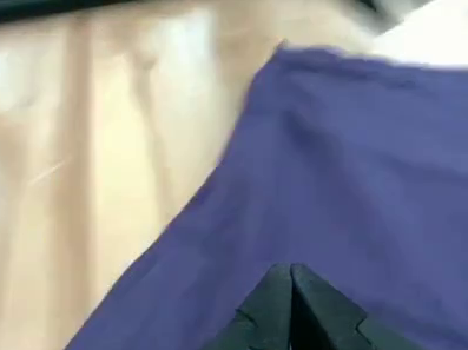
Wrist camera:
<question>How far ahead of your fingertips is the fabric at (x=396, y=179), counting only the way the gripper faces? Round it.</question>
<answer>~0.13 metres</answer>
